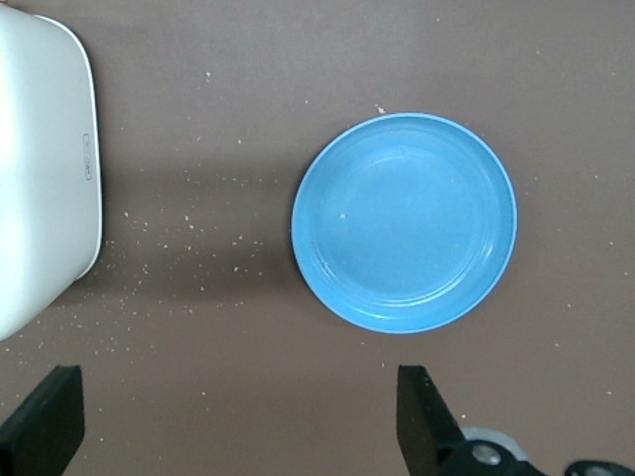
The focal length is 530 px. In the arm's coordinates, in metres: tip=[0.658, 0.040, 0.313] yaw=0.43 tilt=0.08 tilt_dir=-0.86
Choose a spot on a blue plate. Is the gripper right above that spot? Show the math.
Blue plate: pixel (406, 213)
Spot straight below the gripper: (255, 184)
Error right in the image ~ 0.135 m
Error up in the image ~ -0.029 m
Image right, in the arm's axes = (cos(yaw), sin(yaw)) = (cos(0.43), sin(0.43)) = (0.909, 0.417)
Image up, in the arm's axes = (-sin(yaw), cos(yaw)) = (-0.417, 0.909)
Move = error right * image right + error up * image up = 0.135 * (0.909, 0.417) + (-0.029) * (-0.417, 0.909) = (0.135, 0.030) m
Goal = tip + move = (0.658, 0.040) + (0.135, 0.030) = (0.793, 0.070) m
Length of the move = sqrt(0.135**2 + 0.030**2) = 0.138 m
Lined up (within 0.02 m)? 0.138 >= 0.02, so no
